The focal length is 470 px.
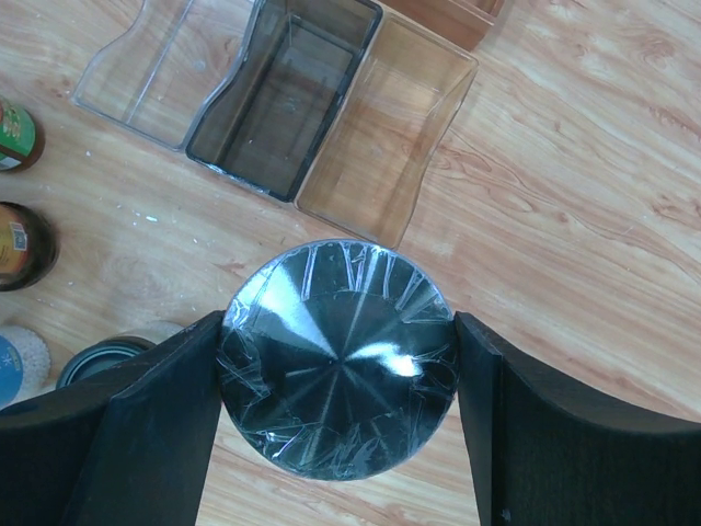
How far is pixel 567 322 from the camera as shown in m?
0.420

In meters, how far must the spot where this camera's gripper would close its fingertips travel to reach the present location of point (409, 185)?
0.275

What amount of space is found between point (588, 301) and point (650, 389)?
10.3 centimetres

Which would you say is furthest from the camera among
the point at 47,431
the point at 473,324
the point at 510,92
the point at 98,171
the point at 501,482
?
the point at 510,92

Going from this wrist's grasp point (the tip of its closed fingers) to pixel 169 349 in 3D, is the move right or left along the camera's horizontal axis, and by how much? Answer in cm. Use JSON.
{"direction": "left", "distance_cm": 3.9}

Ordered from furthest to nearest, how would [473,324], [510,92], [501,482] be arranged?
1. [510,92]
2. [473,324]
3. [501,482]

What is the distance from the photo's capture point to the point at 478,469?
0.376 feet

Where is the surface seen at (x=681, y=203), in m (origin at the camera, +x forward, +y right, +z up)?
(0.437, 0.315, 0.057)

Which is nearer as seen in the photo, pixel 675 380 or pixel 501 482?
pixel 501 482

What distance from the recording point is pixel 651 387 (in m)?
0.429

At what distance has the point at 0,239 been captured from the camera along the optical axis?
0.298m

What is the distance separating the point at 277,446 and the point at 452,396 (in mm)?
51

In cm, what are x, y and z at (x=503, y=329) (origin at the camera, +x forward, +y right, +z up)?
(41.3, 13.5, -5.8)

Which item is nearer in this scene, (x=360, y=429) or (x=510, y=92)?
(x=360, y=429)

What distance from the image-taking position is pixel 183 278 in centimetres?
38.1

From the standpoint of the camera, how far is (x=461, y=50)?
0.413 metres

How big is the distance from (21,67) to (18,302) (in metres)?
0.184

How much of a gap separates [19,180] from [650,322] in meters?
0.553

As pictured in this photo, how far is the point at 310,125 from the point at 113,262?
0.193m

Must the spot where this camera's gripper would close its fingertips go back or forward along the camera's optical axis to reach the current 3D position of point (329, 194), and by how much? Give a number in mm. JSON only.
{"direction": "forward", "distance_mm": 247}

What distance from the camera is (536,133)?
420mm

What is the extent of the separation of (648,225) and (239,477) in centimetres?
42.7

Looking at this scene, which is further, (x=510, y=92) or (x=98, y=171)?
(x=510, y=92)

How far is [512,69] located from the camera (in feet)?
1.374

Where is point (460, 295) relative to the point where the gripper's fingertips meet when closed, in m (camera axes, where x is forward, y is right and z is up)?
(0.259, 0.099, -0.009)

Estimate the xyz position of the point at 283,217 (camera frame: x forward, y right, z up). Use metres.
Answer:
(0.391, -0.055, 0.038)

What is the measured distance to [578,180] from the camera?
0.424m
